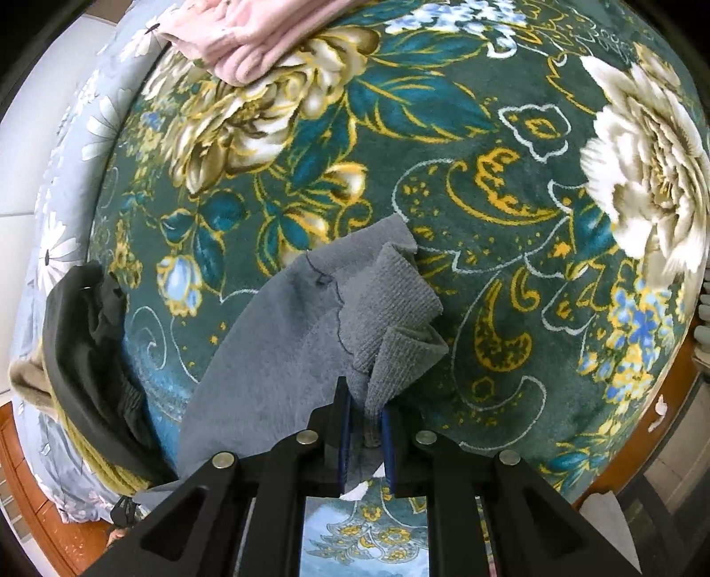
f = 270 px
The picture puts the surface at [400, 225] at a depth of fifteen centimetres.
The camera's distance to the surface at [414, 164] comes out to fifteen centimetres.
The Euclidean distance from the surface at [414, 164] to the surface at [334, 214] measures six centimetres.
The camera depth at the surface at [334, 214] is seventeen centimetres.
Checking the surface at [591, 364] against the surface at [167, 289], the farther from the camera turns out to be the surface at [167, 289].
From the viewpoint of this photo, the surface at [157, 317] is twenty-four centimetres away.
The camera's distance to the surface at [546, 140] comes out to twelve centimetres.
